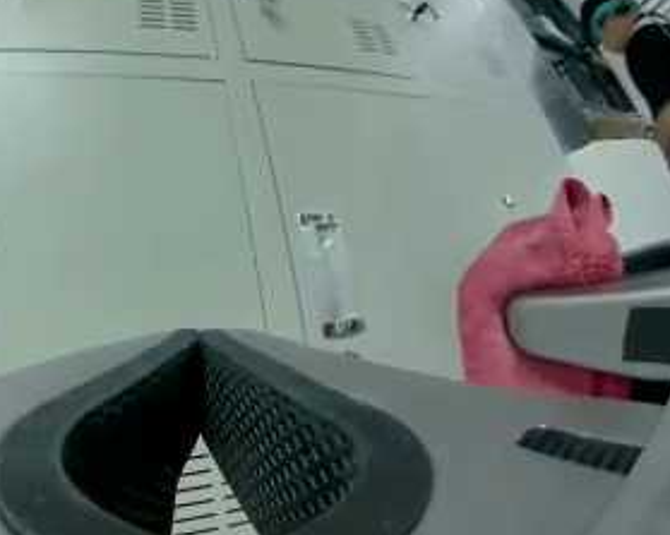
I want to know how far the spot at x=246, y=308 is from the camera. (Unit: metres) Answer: Approx. 0.279 metres.
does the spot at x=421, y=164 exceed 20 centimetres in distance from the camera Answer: Yep.
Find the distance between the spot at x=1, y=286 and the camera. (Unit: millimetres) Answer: Approx. 183 millimetres.
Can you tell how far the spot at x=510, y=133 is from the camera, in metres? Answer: Approx. 0.555 metres.
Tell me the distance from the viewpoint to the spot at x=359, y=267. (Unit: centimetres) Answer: Approx. 34.3 centimetres.
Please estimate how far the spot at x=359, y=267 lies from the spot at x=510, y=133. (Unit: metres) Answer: Approx. 0.382 metres.
